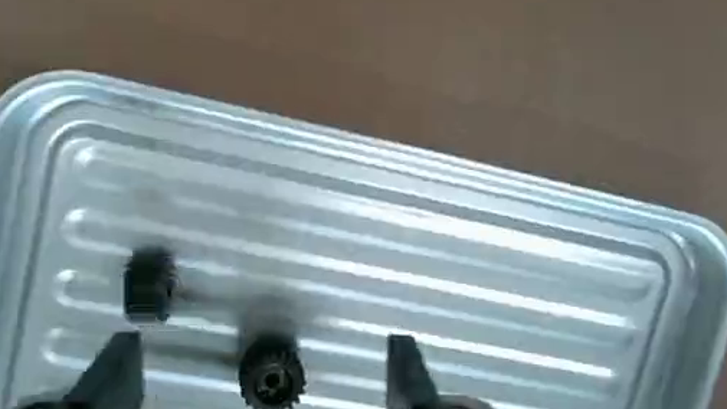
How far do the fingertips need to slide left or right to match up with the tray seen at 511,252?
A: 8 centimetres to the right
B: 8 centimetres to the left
A
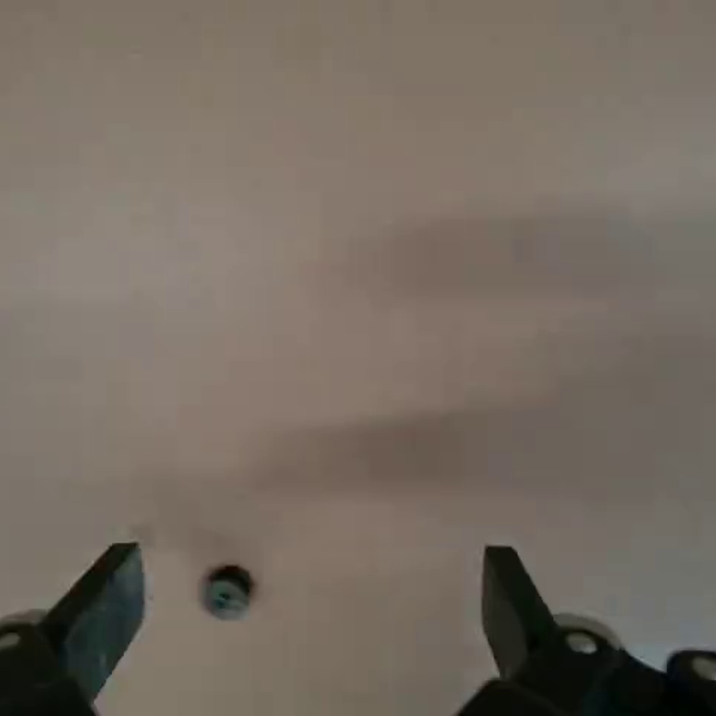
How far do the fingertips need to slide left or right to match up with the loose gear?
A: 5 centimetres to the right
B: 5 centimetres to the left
B
